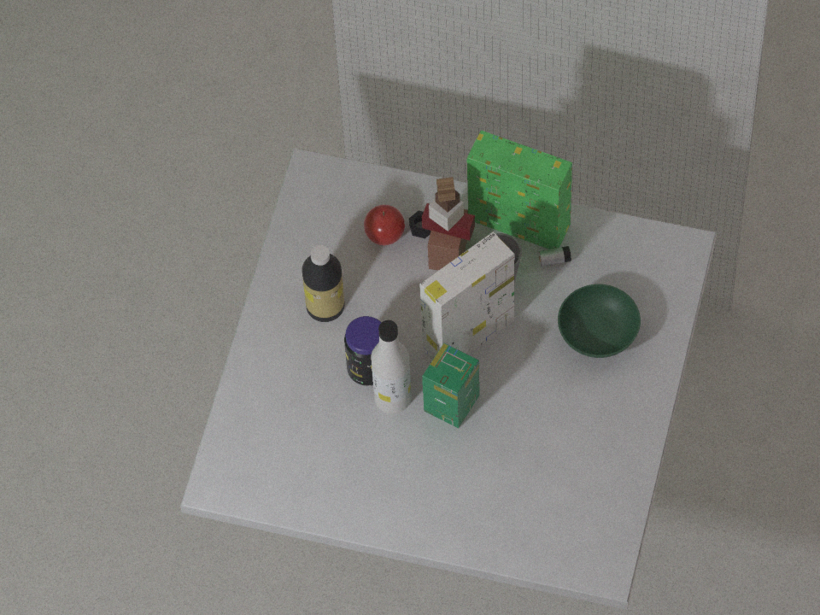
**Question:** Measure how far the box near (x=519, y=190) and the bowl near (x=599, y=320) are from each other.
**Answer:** 0.25 m.

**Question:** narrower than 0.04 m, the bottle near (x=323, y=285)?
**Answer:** Nope.

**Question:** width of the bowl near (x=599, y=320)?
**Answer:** 0.13 m.

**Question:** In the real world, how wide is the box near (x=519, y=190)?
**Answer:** 0.18 m.

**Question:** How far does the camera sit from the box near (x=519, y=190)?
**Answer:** 5.27 m.

